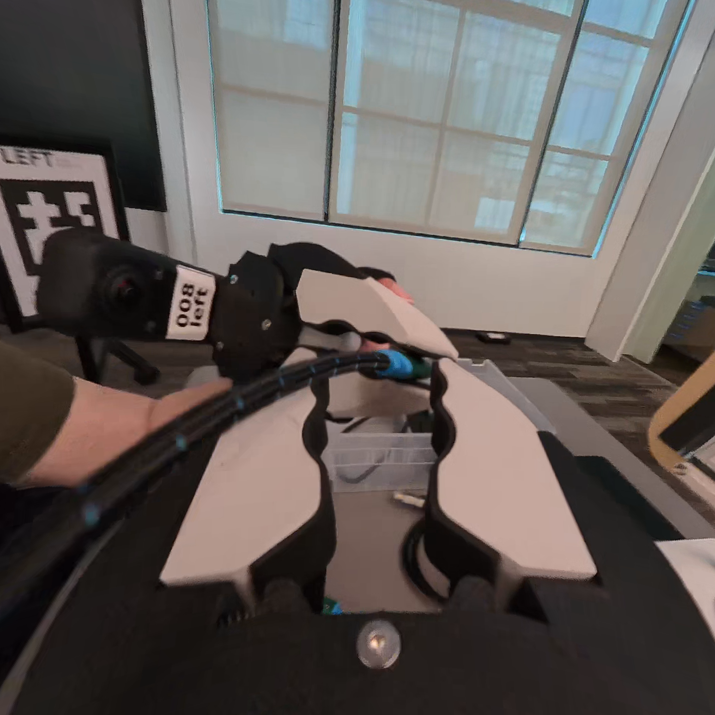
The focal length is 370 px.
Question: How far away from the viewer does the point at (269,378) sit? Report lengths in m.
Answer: 0.098 m

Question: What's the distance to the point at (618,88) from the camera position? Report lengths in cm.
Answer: 264.7 cm

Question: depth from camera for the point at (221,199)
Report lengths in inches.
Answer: 106.0 in

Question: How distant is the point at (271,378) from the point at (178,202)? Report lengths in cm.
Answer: 287.1 cm

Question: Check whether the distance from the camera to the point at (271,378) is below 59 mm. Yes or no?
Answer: no

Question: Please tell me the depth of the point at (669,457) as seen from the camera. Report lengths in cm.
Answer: 36.6 cm

